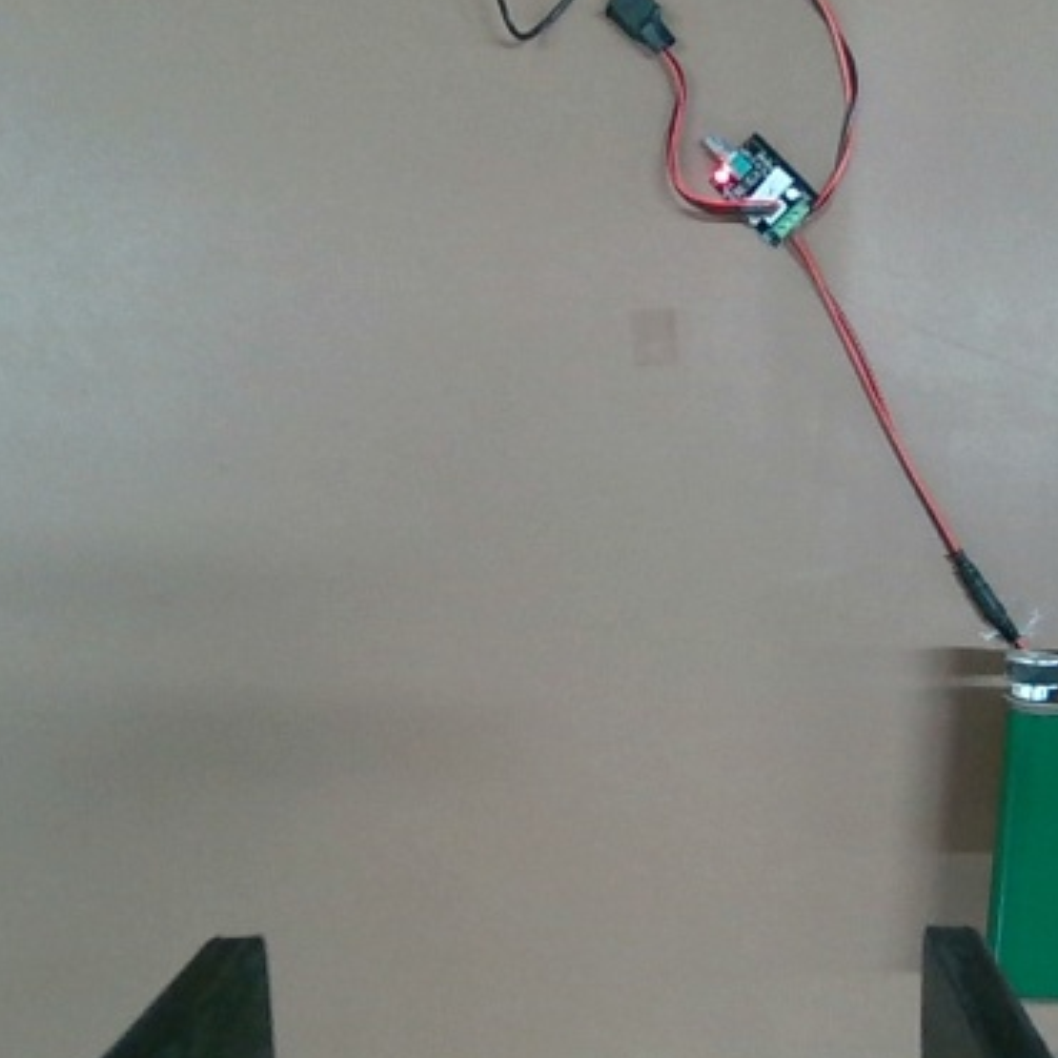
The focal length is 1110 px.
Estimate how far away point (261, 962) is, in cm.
15.5
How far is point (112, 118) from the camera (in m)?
0.557
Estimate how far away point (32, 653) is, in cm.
58.4
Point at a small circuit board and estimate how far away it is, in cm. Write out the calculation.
Location: (750, 170)
Endpoints: (712, 137), (799, 224)
Size in pixels = √((799 - 712)² + (224 - 137)²) = 123 px
Physical size ≈ 6.4 cm
Depth = focal length × physical size / size in pixels = 1110 × 6.4 / 123 = 57.8 cm
